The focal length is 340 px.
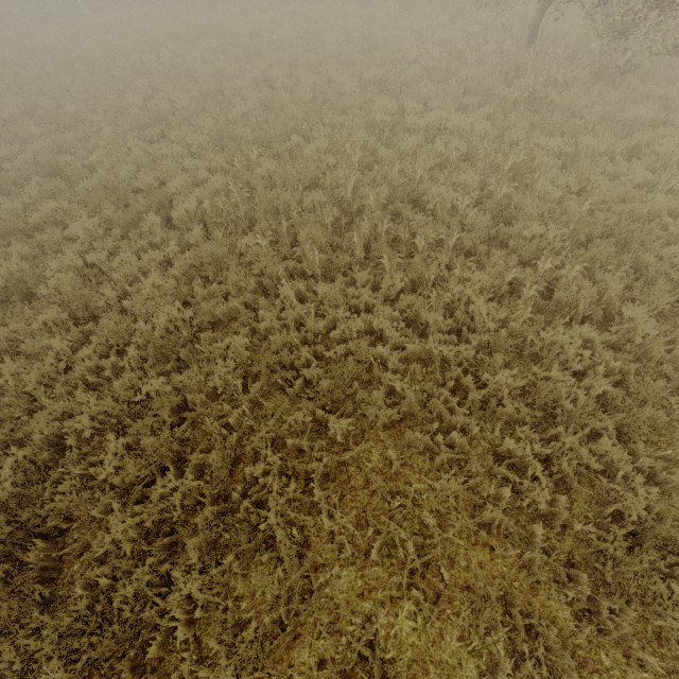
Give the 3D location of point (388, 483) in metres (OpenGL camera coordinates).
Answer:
(0.58, -1.68, -3.96)

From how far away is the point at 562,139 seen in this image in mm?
7598

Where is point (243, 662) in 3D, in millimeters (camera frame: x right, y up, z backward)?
(-931, -3133, -3293)

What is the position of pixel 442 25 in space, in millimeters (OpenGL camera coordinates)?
(4023, 12192, -13203)

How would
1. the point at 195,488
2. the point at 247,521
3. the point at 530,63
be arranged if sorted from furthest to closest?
the point at 530,63, the point at 195,488, the point at 247,521

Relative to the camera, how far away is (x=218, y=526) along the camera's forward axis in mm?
4020

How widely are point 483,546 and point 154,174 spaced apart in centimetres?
1052

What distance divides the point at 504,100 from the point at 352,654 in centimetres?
1169

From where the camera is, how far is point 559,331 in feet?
14.8

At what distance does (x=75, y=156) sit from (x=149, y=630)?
12.2m

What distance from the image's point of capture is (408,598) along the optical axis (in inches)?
140

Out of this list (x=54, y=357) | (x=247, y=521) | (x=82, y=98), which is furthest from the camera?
(x=82, y=98)

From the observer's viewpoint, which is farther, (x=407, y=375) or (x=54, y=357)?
(x=54, y=357)

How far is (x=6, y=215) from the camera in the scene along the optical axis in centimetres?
801

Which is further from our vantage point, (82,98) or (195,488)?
(82,98)

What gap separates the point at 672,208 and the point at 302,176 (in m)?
7.14

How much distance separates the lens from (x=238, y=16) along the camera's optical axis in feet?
55.8

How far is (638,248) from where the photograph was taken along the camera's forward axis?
5539 millimetres

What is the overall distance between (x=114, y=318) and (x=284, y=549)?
4.66 meters

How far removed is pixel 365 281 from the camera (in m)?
6.14

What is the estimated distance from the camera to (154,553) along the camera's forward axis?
12.4ft

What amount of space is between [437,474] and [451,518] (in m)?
0.54

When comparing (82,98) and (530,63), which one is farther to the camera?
(82,98)
